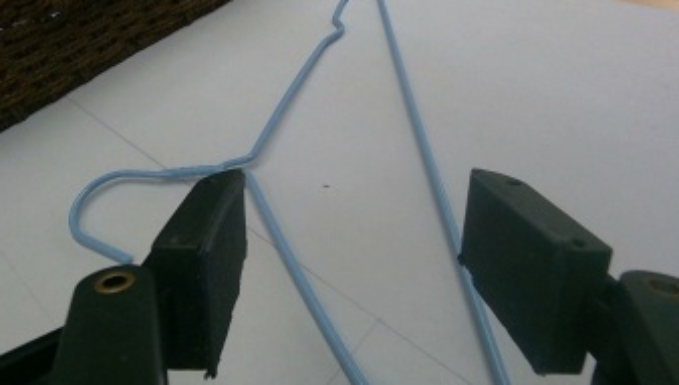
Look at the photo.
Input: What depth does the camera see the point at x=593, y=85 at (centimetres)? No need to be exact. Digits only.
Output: 26
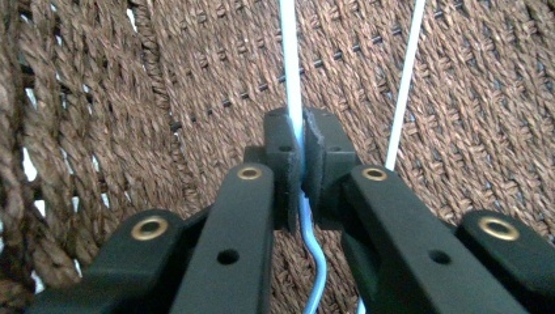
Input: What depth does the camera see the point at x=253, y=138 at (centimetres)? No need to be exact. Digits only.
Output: 16
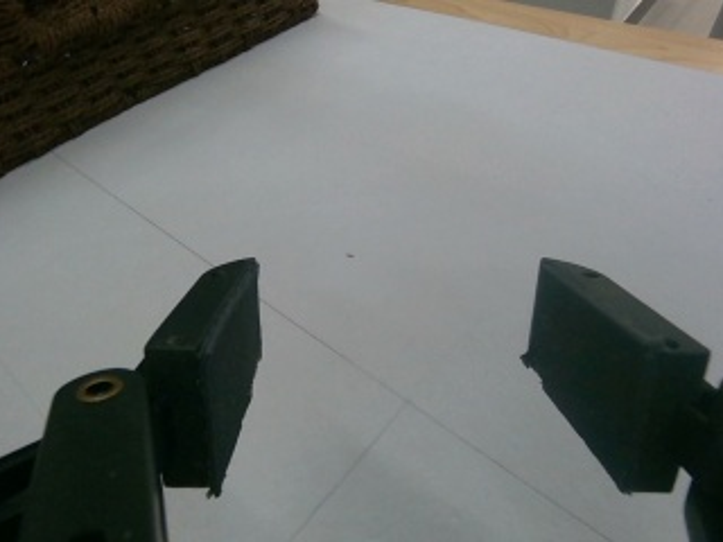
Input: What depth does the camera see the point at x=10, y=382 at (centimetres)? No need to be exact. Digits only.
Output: 20
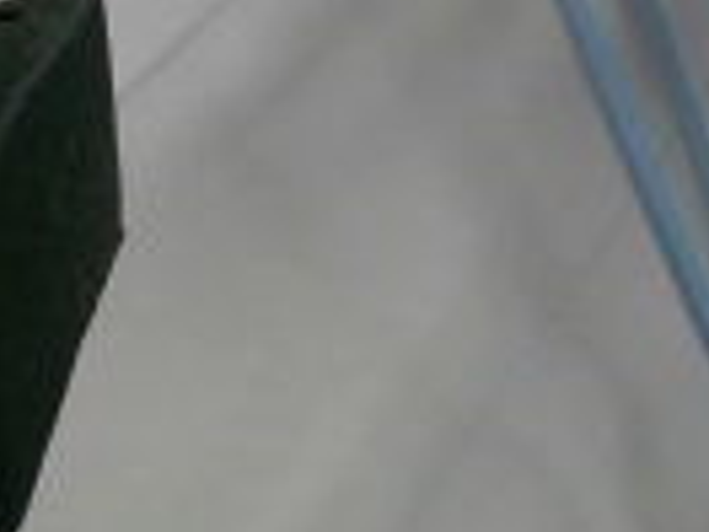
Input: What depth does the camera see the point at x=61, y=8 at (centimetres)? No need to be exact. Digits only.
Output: 10
